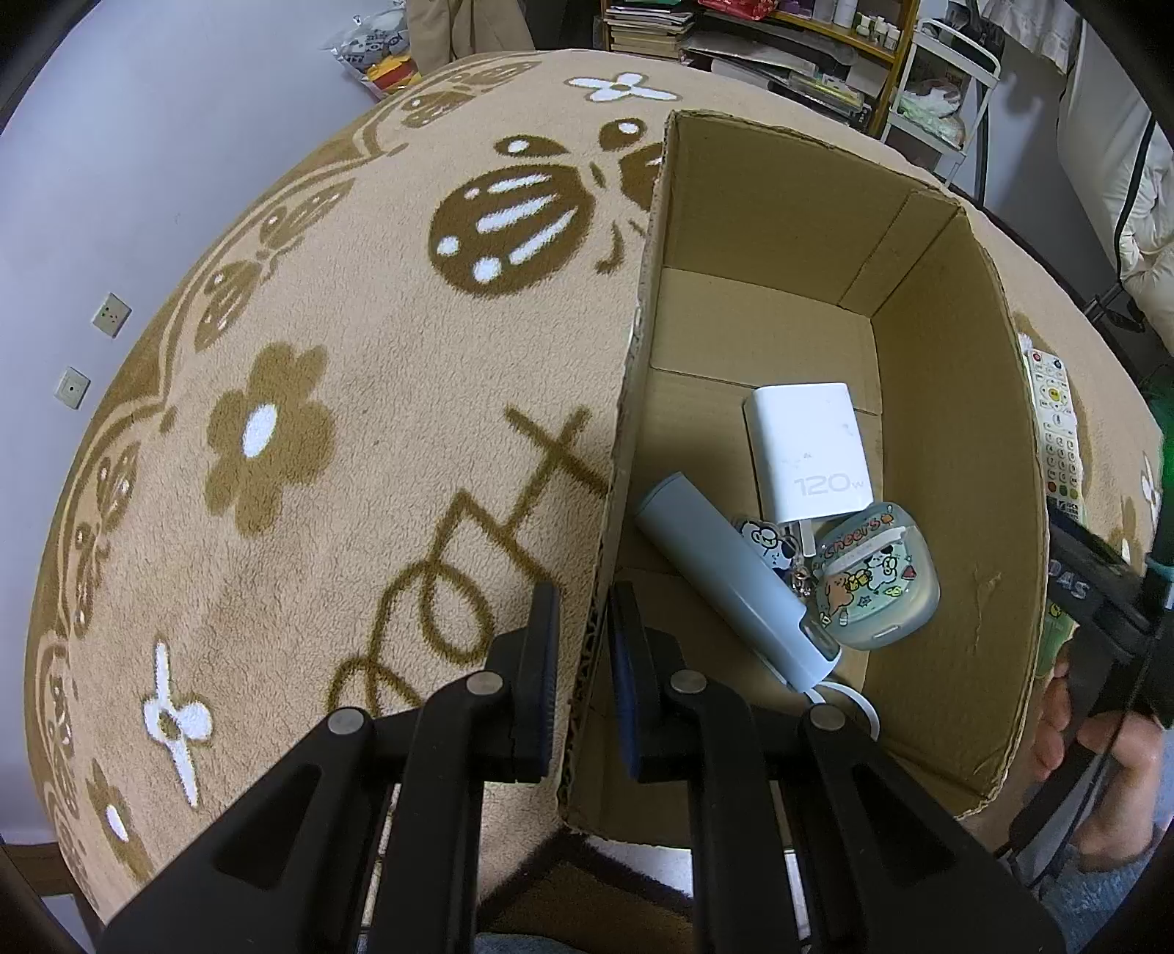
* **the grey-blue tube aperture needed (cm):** 2.8
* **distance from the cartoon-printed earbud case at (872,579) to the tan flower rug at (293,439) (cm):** 29.1
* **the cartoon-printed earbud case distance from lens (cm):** 14.4
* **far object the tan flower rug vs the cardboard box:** tan flower rug
